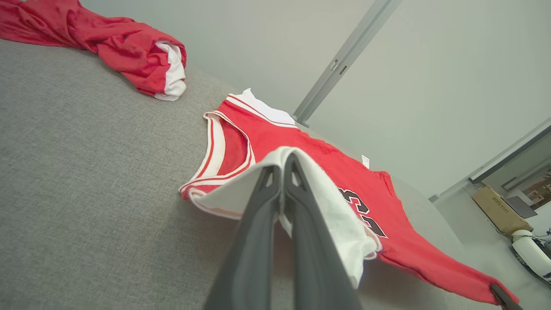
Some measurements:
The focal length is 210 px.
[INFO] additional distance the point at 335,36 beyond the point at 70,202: 19.4 inches
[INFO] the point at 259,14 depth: 23.5 inches
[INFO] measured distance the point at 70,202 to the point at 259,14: 24.6 inches
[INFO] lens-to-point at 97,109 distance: 8.7 inches
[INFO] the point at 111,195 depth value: 6.9 inches
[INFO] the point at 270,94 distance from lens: 30.5 inches
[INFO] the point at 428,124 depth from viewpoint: 33.6 inches
